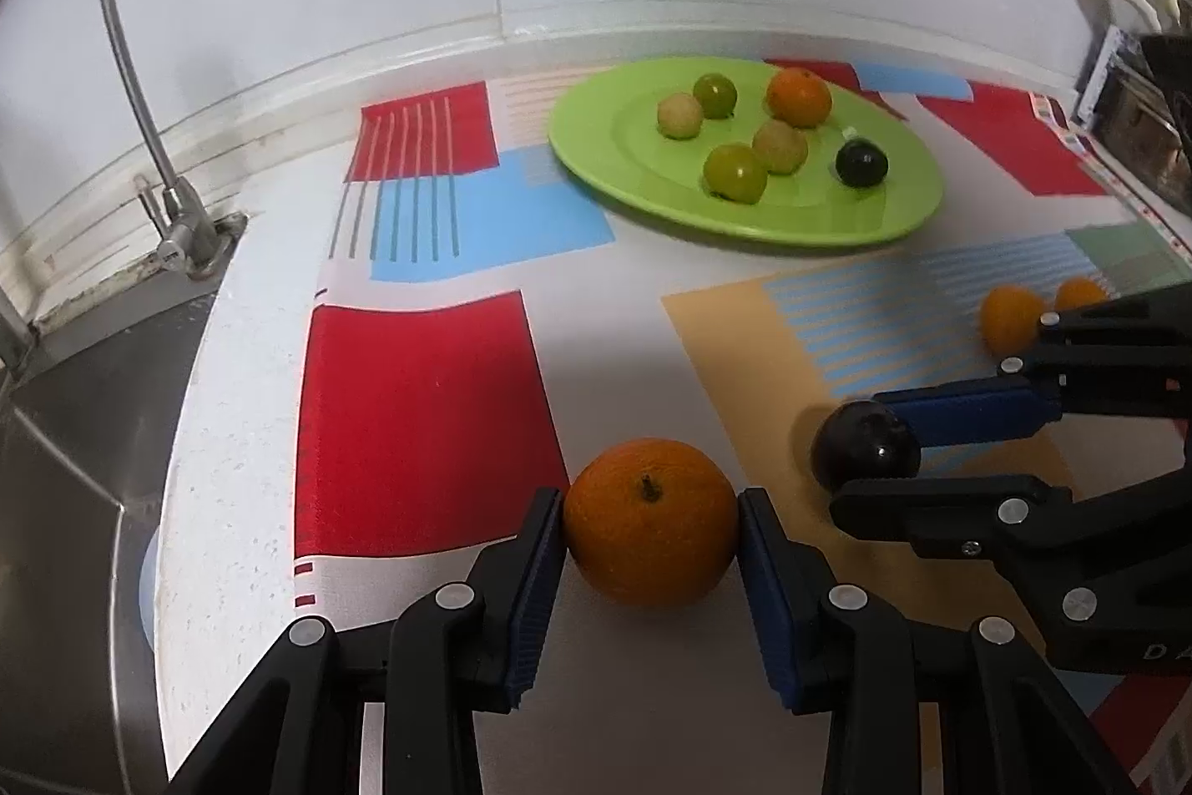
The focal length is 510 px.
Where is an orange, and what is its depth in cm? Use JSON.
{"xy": [650, 520], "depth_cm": 9.7}
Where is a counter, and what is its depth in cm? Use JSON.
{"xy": [239, 473], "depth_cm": 13.6}
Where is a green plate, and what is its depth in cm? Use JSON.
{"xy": [623, 189], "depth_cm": 20.3}
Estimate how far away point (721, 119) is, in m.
0.281
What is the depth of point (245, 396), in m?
0.157
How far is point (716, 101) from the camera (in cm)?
26.9
